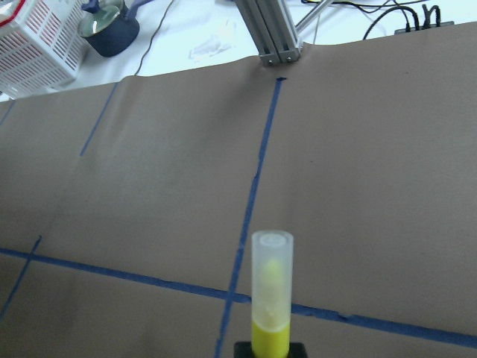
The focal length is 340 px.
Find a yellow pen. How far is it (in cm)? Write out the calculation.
Pixel: (272, 246)
Edge pixels: (252, 294), (291, 294)
Size in the image = 291 - 252 = 39 px
True size: about 1.5 cm
Distance = focal length * true size / size in the image = 340 * 1.5 / 39 = 13.1 cm
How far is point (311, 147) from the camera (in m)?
0.47
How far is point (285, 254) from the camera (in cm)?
13.2
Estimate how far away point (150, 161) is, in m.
0.59
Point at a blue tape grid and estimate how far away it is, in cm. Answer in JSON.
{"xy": [103, 111], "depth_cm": 73.1}
